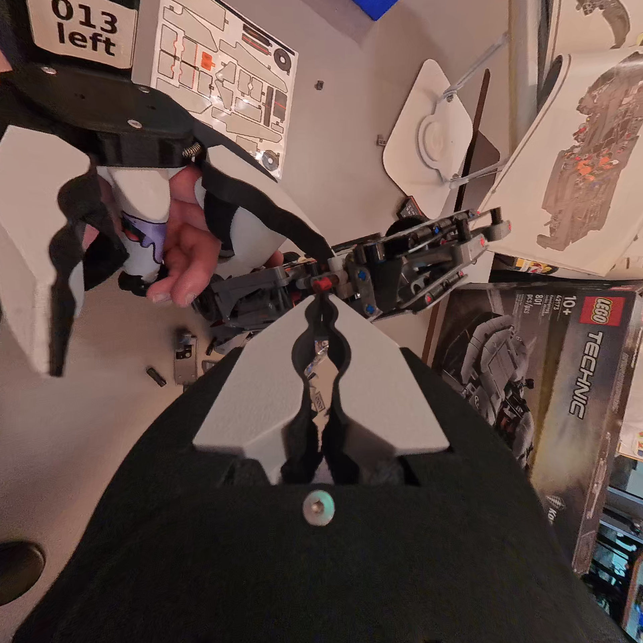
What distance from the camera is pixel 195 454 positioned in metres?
0.062

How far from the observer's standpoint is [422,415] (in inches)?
2.80

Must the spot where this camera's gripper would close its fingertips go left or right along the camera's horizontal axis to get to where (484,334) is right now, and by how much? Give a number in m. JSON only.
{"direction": "right", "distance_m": 0.296}

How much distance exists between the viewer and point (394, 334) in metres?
0.500

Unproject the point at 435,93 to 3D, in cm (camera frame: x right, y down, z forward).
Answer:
(20.1, -40.0, 47.4)

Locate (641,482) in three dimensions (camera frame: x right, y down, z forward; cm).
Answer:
(500.5, 251.4, 422.4)

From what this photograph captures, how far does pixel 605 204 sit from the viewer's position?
340 mm

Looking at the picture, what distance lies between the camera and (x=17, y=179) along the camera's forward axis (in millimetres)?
92

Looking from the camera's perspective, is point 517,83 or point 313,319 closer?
point 313,319

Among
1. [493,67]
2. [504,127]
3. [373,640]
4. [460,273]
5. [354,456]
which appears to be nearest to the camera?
[373,640]

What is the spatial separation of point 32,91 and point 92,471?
1.097 feet

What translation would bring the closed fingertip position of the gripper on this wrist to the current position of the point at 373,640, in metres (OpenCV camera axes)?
(0.006, 0.058, -0.116)

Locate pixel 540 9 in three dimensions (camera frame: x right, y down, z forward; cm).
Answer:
(24.1, -34.3, 29.6)

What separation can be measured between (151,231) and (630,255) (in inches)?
21.66

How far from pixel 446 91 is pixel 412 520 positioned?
623 mm

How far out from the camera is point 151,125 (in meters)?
0.136

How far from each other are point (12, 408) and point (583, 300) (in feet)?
2.251

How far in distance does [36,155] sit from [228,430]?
4.96 inches

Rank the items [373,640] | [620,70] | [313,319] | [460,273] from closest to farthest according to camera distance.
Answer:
[373,640], [313,319], [460,273], [620,70]

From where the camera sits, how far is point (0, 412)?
24.8 cm

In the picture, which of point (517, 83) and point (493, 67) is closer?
point (517, 83)

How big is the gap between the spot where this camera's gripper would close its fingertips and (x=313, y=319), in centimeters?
3.6

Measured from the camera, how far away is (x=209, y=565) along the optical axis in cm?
4.3

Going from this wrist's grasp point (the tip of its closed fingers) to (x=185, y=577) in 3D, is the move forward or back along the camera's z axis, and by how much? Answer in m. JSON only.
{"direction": "back", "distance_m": 0.111}

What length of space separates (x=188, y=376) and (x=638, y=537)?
5.773ft

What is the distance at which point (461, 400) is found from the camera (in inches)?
2.99
